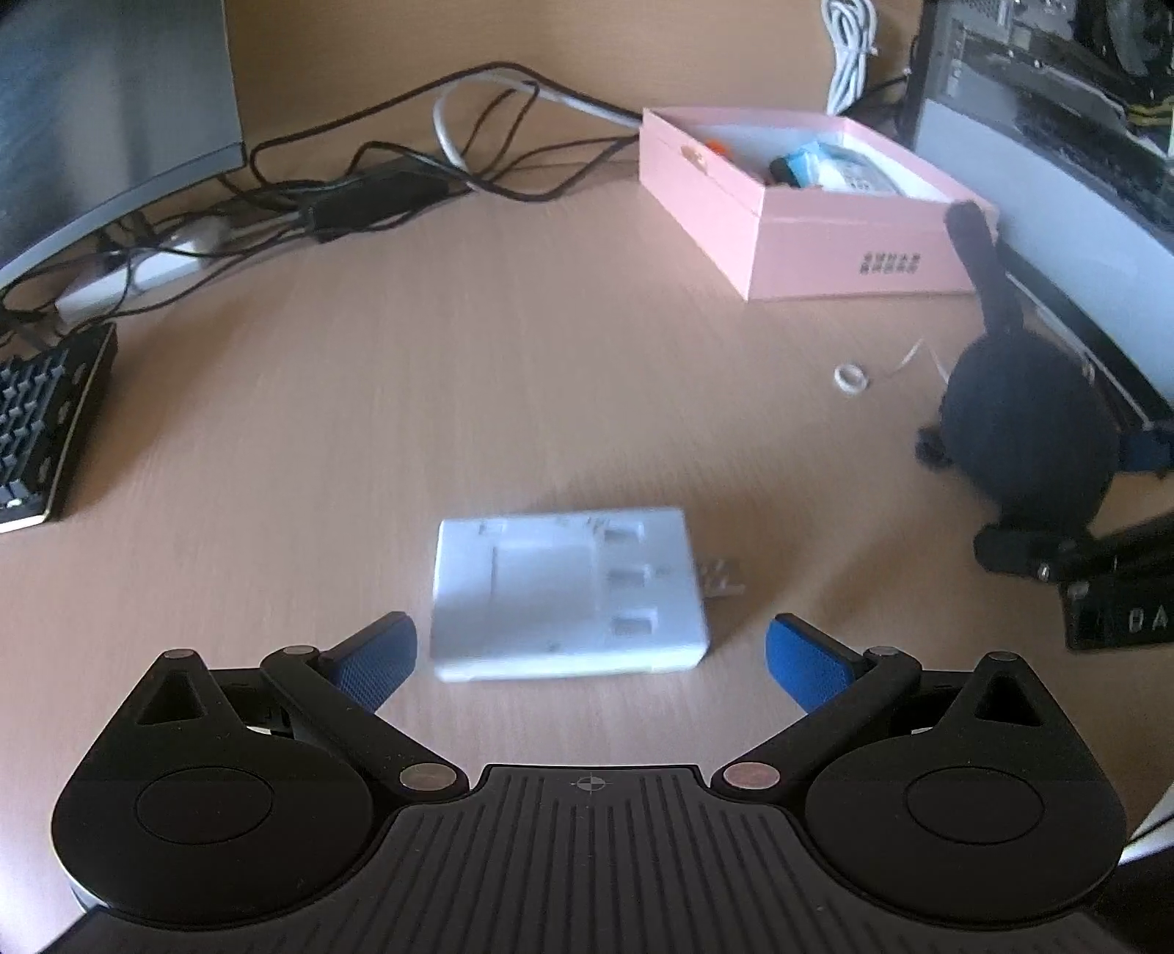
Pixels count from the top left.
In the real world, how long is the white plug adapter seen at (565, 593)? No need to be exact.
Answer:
About 8 centimeters
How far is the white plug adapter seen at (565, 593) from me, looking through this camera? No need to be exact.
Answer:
About 16 centimeters
